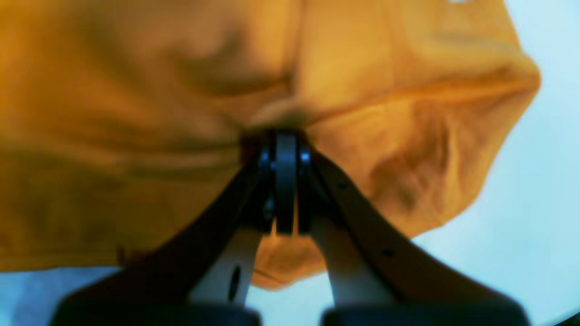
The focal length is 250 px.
Operator: Please estimate how far point (445, 138) lies from point (487, 77). I need it in inches.
Robot: 1.4 inches.
Operator: Is the camera more than 10 inches away from point (445, 138)? Answer yes or no.
Robot: No.
Operator: Check: point (442, 220) nearer than 3.4 inches to camera? Answer yes or no.
Robot: No.
Operator: Point (200, 238) — depth? I need it in inches.
Robot: 2.4 inches.
Operator: Point (152, 158) is how far from point (109, 59)? I need it in inches.
Robot: 1.8 inches.
Operator: How far is point (200, 238) located from point (442, 220)? I need it in inches.
Robot: 5.7 inches.
Operator: how far away is point (121, 130) from the camera in this shot
I need it in inches.
Robot: 4.4 inches.
Operator: Say whether point (487, 77) is located less than 2.8 inches from the camera that shot this. Answer yes or no.
Robot: No.
